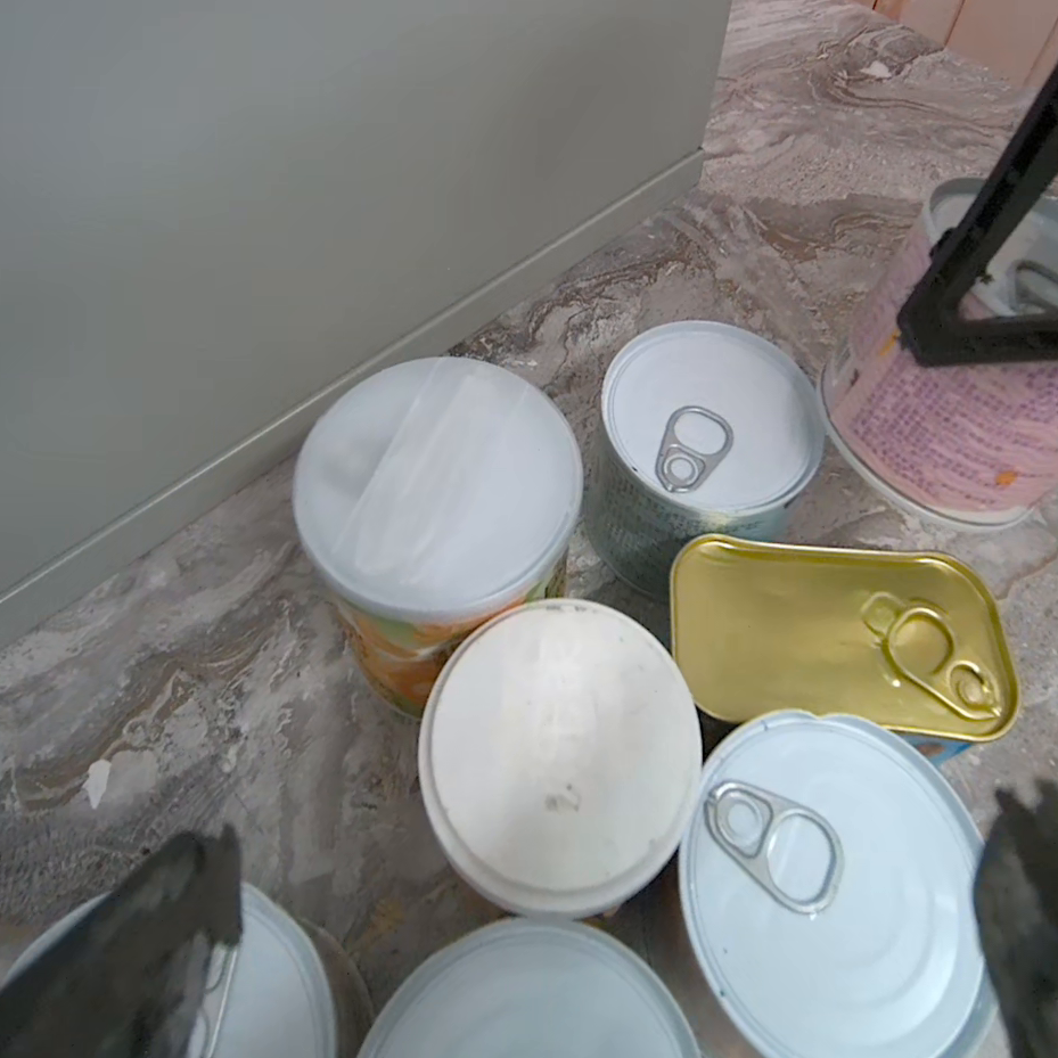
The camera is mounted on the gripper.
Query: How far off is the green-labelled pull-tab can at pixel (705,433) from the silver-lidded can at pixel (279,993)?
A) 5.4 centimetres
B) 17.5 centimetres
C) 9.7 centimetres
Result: B)
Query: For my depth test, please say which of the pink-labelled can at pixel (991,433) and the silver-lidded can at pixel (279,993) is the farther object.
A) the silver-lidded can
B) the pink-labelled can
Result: B)
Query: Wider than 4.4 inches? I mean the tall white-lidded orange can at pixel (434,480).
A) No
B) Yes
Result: A)
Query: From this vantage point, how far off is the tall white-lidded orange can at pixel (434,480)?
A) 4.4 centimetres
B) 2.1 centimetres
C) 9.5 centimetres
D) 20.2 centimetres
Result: D)
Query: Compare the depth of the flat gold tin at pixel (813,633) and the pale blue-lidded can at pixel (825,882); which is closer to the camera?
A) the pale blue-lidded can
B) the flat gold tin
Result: A)
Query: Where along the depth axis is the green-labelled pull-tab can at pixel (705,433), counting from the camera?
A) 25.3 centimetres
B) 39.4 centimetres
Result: A)
